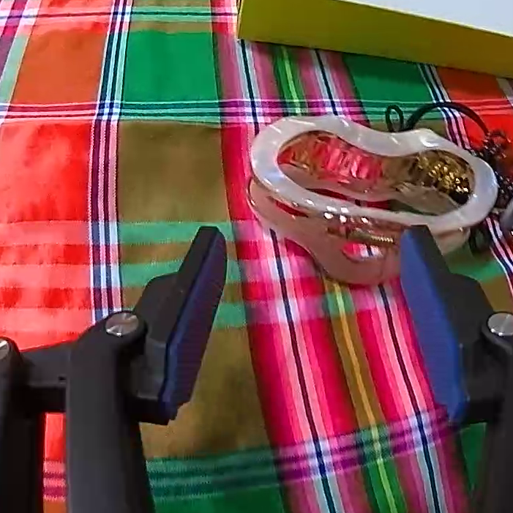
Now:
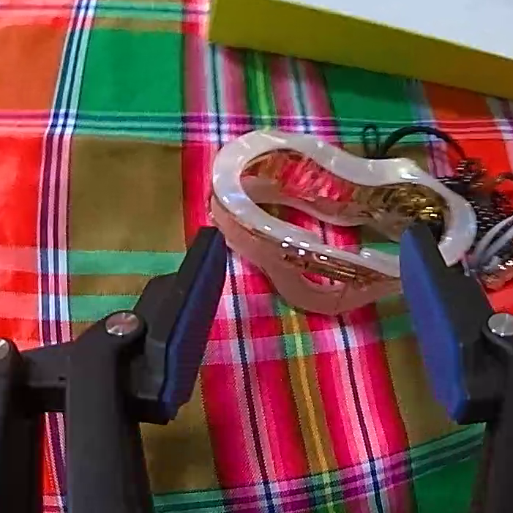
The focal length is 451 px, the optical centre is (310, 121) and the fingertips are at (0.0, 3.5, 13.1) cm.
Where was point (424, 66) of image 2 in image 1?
[439, 51]
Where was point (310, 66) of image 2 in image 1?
[333, 56]
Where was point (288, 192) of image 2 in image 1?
[319, 175]
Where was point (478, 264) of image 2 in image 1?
[507, 226]
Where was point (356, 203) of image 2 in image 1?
[384, 178]
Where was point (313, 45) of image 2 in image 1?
[335, 35]
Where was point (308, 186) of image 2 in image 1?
[338, 165]
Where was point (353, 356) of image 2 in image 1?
[393, 314]
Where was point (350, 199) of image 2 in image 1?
[379, 174]
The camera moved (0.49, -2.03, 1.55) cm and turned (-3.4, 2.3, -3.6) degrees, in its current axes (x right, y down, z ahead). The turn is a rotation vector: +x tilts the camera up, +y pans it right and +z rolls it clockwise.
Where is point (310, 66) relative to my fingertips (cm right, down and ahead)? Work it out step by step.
In image 1: (333, 56)
Lens distortion: small
With the camera's turn undone = (333, 56) rotated by (3.4, -2.3, 3.6) degrees = (320, 30)
Disparity in y = 30 − 66 = -36 px
Pixels from centre = 30 − 121 = -91 px
Depth = (focal length × move down − pixels from centre × move ahead) ÷ disparity = (451 × (-2.03) − (-91) × 1.55) ÷ (-36) = (-915.53 − (-141.05)) ÷ (-36) = -774.48 ÷ (-36) = 21.5 cm
Right of the camera = (x − centre x) × depth ÷ focal length = (310 − 310) × 21.5 ÷ 451 = 0.0 cm
Down from the camera = (y − centre y) × depth ÷ focal length = (66 − 121) × 21.5 ÷ 451 = -2.6 cm
Offset = (right, down, depth) − fingertips = (0.0, -2.6, 21.5) − (0.0, 3.5, 13.1) = (0.0, -6.1, 8.4) cm
Would the fingertips close on that exact spot? no
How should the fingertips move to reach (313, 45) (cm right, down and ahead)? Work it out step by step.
In image 1: (335, 35)
Lens distortion: small
With the camera's turn undone = (335, 35) rotated by (3.4, -2.3, 3.6) degrees = (323, 8)
Disparity in y = 8 − 45 = -37 px
Pixels from centre = 8 − 121 = -113 px
Depth = (focal length × move down − pixels from centre × move ahead) ÷ disparity = (451 × (-2.03) − (-113) × 1.55) ÷ (-37) = (-915.53 − (-175.15)) ÷ (-37) = -740.38 ÷ (-37) = 20.0 cm
Right of the camera = (x − centre x) × depth ÷ focal length = (313 − 310) × 20.0 ÷ 451 = 0.1 cm
Down from the camera = (y − centre y) × depth ÷ focal length = (45 − 121) × 20.0 ÷ 451 = -3.4 cm
Offset = (right, down, depth) − fingertips = (0.1, -3.4, 20.0) − (0.0, 3.5, 13.1) = (0.1, -6.9, 6.9) cm
Would the fingertips close on that exact spot? no
